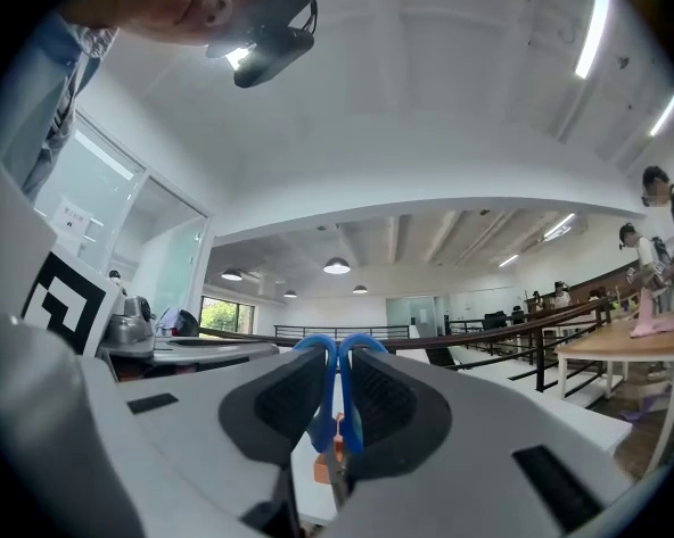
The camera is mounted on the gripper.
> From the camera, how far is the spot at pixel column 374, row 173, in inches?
Around 63.3 inches
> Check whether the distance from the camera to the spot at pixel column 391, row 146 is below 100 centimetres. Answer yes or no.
No
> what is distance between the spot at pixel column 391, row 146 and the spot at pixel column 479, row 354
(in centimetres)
Around 511.8 centimetres
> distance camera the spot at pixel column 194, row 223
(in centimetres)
Around 172.5 centimetres
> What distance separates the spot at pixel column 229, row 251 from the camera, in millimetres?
Around 4965 millimetres
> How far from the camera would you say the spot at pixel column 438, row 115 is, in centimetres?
Around 165.9 centimetres
